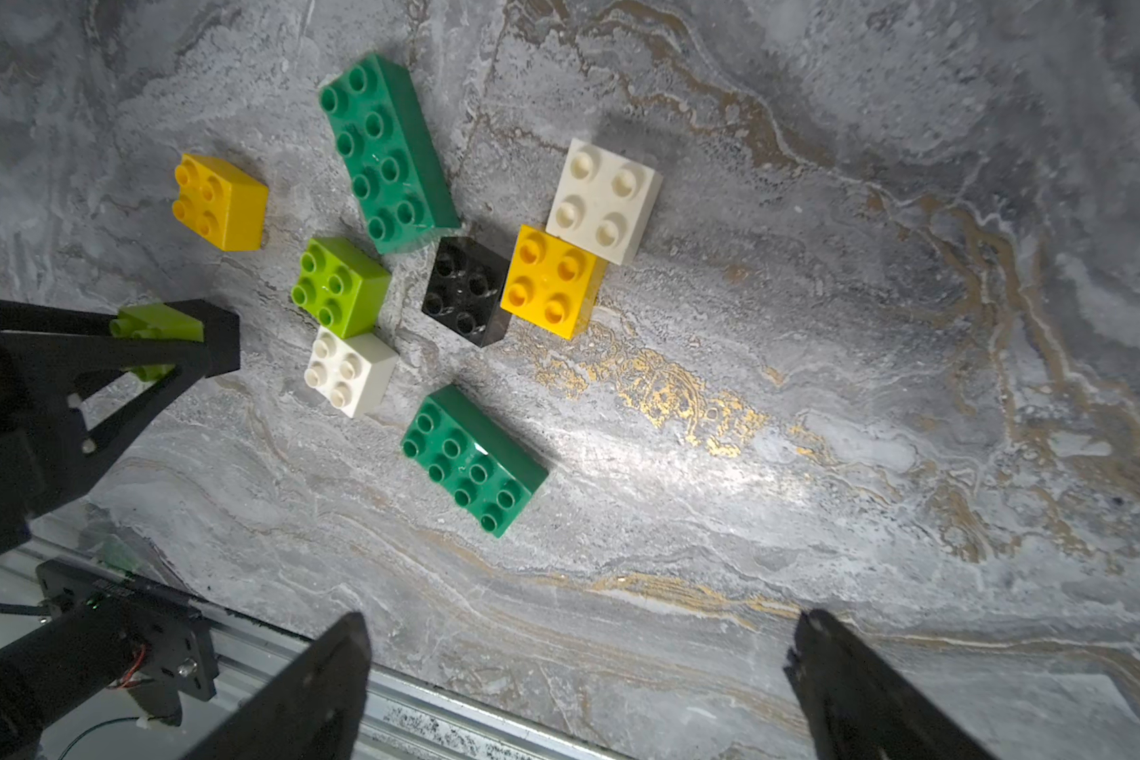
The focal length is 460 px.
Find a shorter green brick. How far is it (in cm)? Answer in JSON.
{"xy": [489, 474], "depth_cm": 20.0}
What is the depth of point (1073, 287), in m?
0.140
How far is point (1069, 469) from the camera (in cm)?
15.1
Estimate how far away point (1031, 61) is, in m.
0.131
